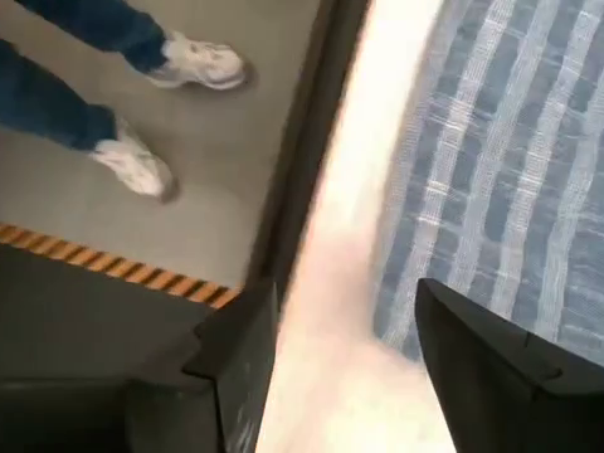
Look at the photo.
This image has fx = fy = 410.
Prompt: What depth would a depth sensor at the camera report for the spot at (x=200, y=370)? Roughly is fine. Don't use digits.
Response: two inches

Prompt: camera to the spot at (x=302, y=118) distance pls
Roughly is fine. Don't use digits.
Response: seven inches

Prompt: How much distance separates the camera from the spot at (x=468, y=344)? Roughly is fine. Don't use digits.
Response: three inches

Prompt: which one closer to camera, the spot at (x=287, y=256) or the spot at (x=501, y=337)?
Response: the spot at (x=501, y=337)

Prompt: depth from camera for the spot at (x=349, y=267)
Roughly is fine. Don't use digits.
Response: seven inches

